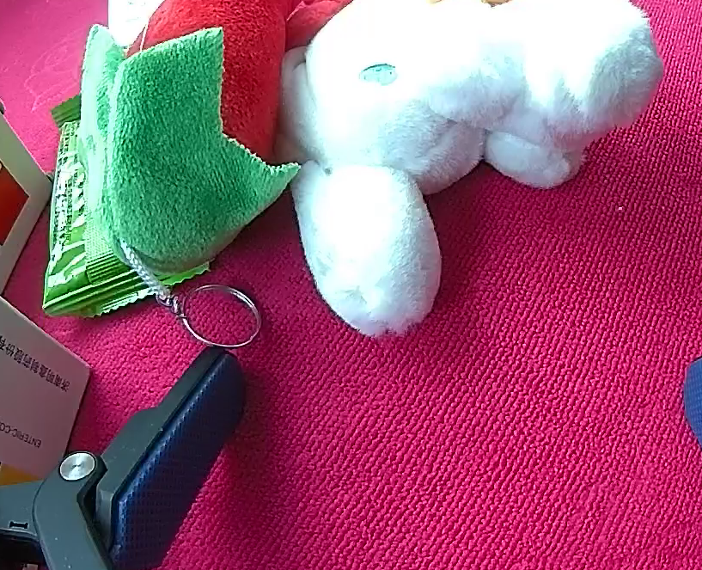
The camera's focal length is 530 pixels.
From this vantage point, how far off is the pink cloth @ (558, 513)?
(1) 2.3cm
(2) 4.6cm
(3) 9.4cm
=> (3)
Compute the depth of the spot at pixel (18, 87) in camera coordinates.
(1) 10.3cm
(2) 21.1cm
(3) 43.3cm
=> (2)
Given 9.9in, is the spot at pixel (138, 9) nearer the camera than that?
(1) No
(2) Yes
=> (2)
